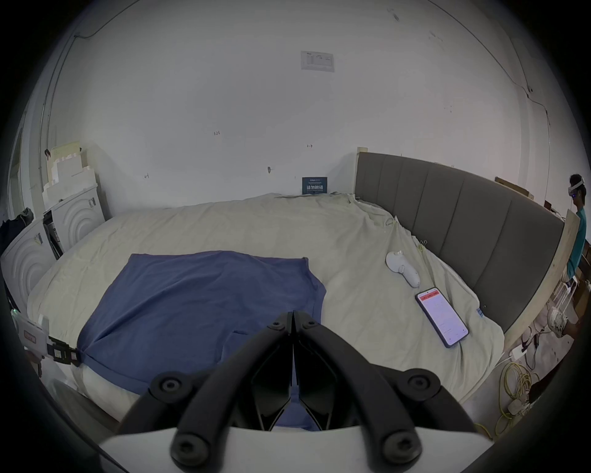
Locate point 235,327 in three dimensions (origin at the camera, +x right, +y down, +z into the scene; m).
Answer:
(-0.122, 0.182, 0.308)

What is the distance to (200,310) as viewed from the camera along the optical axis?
335 mm

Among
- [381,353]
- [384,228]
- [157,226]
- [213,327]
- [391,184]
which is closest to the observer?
[381,353]

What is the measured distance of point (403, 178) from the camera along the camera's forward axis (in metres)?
0.597

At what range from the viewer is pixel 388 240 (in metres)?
0.545

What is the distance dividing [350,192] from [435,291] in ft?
3.280

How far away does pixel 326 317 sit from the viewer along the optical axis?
332 millimetres

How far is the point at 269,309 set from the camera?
33.7cm

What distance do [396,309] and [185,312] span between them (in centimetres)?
47.9

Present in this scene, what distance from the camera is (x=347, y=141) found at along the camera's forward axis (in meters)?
1.052

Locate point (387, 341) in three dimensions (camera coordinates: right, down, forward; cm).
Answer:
(17.7, 20.2, 26.8)

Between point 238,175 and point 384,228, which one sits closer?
point 384,228

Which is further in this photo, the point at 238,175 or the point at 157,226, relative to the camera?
the point at 238,175

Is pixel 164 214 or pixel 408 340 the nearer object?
pixel 408 340

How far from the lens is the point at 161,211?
977mm

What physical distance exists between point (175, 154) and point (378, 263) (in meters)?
1.351

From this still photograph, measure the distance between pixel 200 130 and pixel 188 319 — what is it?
114.2 centimetres

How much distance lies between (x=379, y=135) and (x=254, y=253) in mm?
1190

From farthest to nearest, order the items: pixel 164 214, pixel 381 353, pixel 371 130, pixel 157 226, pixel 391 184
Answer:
1. pixel 371 130
2. pixel 164 214
3. pixel 157 226
4. pixel 391 184
5. pixel 381 353

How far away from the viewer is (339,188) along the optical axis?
1.206m

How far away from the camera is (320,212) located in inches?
31.49

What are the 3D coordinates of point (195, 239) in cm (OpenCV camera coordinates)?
(-38.8, 1.0, 60.6)

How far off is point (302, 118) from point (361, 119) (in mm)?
417
